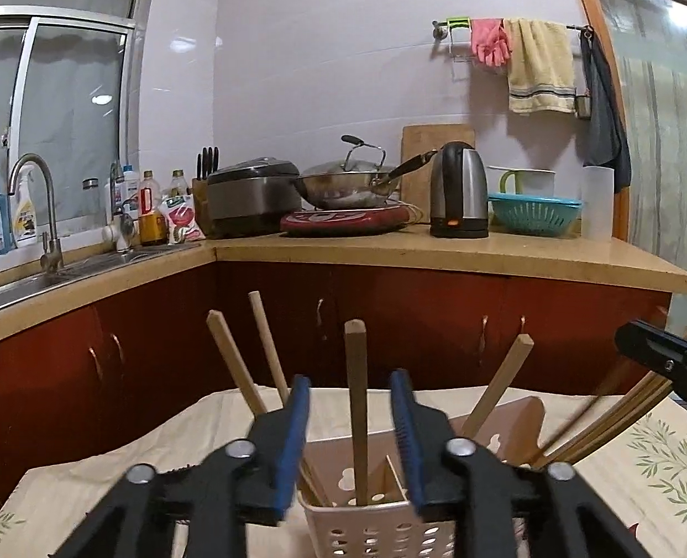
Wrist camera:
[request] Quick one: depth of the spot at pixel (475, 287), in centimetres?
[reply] Roughly 60.0 cm.
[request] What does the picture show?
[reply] A gripper faces a perforated holder with wooden sticks on a cloth-covered table, with a kitchen counter holding cookware and a kettle behind it.
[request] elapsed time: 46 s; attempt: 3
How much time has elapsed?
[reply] 46 s
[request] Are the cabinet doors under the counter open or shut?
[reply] Shut
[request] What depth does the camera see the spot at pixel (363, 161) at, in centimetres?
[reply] Roughly 85.1 cm.
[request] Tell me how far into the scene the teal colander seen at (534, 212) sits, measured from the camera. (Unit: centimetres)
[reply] Roughly 76.8 cm.
